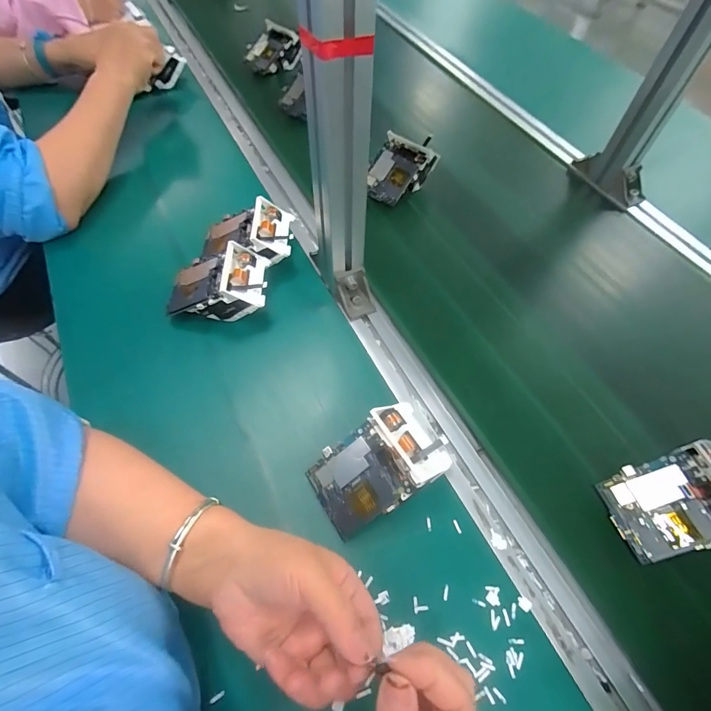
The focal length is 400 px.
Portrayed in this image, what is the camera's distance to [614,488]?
1.171 ft

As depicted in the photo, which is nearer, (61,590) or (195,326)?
(61,590)

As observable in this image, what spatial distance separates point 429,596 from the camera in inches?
12.89

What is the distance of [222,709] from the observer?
0.291 m

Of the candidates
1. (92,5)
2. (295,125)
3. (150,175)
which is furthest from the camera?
(92,5)

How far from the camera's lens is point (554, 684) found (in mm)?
298

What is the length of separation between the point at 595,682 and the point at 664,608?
0.108 metres

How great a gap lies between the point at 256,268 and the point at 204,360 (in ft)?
0.401

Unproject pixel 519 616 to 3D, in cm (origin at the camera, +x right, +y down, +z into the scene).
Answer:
(13.2, 21.1, 32.0)

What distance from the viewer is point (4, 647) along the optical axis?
169 millimetres

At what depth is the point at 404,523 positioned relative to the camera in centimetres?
35.6

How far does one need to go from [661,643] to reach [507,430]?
0.707 feet

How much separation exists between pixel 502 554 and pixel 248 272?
38.0 centimetres

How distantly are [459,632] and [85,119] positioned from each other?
719 millimetres

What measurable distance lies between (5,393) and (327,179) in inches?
11.87

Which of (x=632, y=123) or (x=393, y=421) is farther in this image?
(x=632, y=123)

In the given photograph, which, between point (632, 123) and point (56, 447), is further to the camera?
point (632, 123)

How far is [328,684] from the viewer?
8.42 inches

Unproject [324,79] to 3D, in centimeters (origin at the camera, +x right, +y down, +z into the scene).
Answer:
(-2.3, -20.1, 28.8)

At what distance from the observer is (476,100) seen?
713mm

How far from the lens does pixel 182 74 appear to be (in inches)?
27.82

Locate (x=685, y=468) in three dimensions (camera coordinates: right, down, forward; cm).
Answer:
(28.3, 9.7, 34.0)

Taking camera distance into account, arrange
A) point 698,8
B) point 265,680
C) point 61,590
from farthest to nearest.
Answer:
point 698,8
point 265,680
point 61,590
